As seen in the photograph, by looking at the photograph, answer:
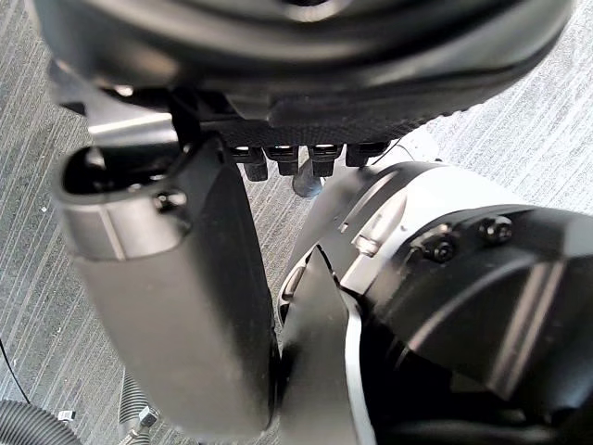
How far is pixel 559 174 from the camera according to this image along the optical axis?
60.5 centimetres

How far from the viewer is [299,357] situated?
0.259ft

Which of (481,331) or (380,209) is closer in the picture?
(481,331)

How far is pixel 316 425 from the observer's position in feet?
0.201

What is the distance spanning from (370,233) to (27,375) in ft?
3.487

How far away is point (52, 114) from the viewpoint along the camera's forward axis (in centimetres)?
62.3

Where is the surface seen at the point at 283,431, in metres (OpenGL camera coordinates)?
(-0.005, -0.054, -0.074)

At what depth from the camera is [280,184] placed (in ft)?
2.092

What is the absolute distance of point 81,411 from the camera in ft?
2.434

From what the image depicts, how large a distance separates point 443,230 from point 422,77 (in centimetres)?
5.1

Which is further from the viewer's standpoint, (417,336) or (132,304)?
(417,336)

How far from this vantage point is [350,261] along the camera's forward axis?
0.093 metres

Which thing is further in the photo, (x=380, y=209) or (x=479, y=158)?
(x=479, y=158)

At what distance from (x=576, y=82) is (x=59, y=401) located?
56.73 inches

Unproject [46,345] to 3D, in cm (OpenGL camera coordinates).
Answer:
(-65.1, -30.7, -71.5)

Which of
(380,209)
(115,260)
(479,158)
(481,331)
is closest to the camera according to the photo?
(115,260)

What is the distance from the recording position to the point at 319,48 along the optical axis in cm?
4.2

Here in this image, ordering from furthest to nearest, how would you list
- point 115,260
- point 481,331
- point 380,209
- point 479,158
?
point 479,158 > point 380,209 > point 481,331 > point 115,260

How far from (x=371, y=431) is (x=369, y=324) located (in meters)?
0.028

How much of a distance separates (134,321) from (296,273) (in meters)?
0.072

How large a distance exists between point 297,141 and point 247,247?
0.048 meters

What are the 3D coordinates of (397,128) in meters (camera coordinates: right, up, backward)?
(0.028, 0.028, -0.082)

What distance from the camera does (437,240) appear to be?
84mm
